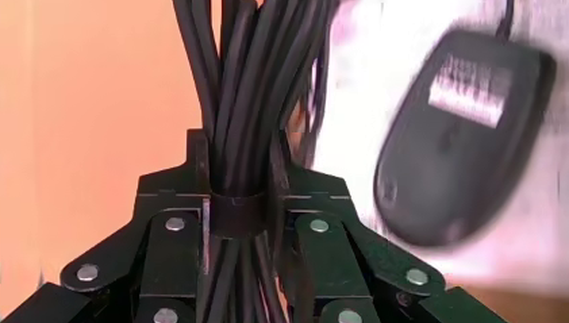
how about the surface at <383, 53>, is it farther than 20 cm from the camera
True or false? True.
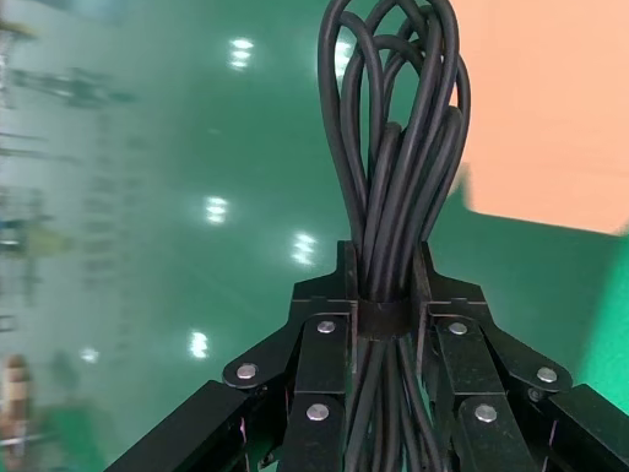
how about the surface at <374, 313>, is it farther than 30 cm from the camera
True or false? False.
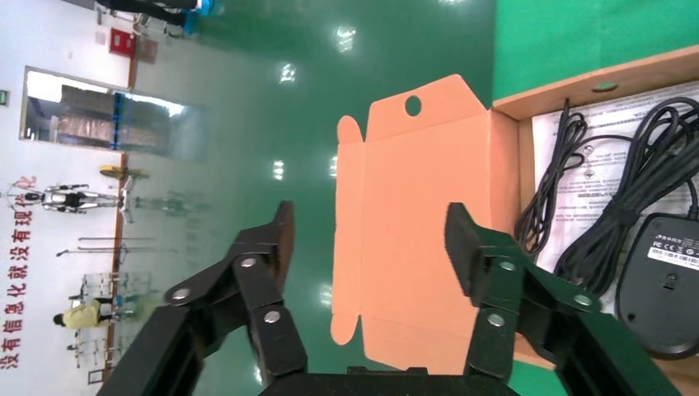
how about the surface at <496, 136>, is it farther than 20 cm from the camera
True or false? True.
